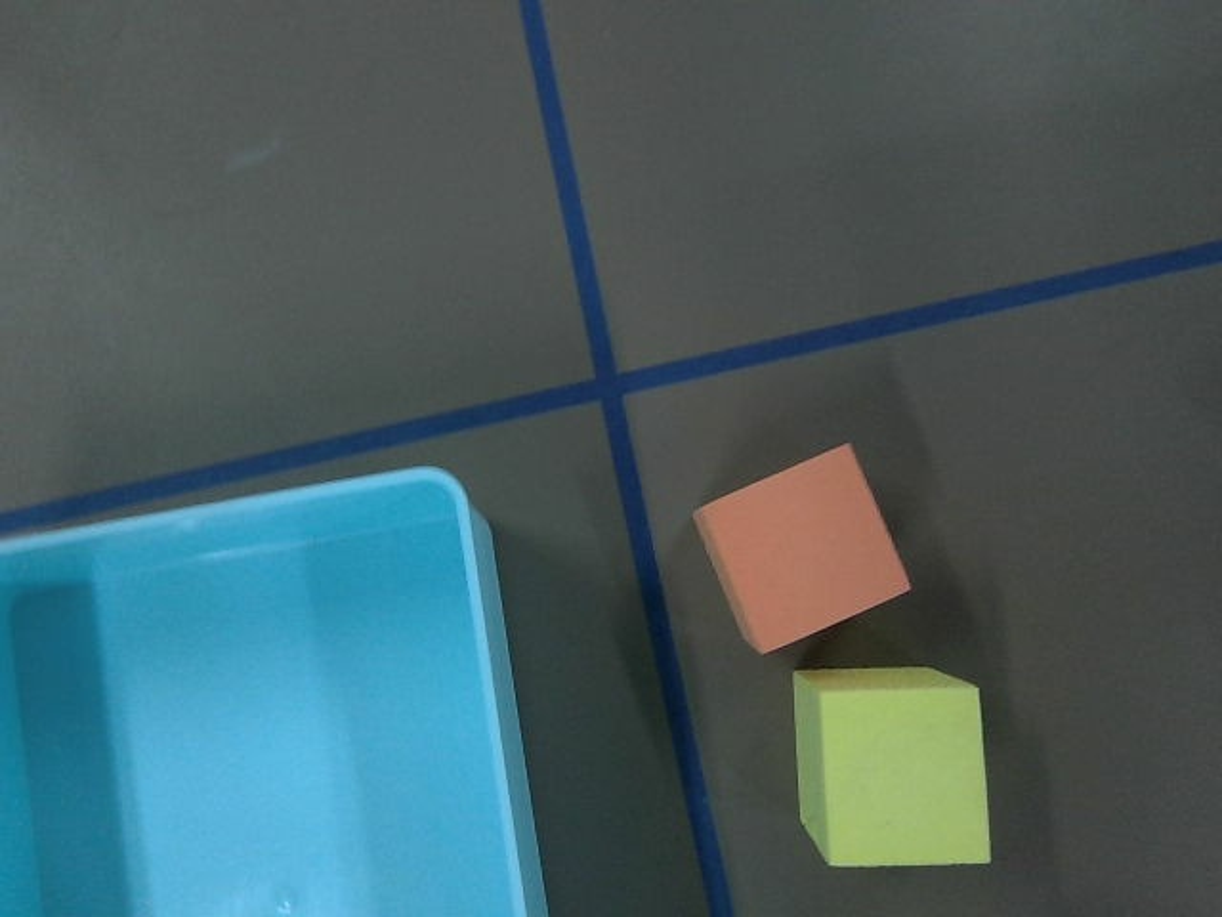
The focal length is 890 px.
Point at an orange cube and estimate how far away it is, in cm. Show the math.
Location: (799, 545)
Endpoints: (723, 584), (881, 516)
Apparent span = √((881 − 723)² + (584 − 516)²) = 172 px
True span ≈ 6.7 cm
Distance from the camera = focal length × true span ÷ apparent span = 890 × 6.7 ÷ 172 = 34.7 cm
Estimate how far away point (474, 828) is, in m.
0.392
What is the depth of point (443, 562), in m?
0.402
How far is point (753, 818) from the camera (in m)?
0.390
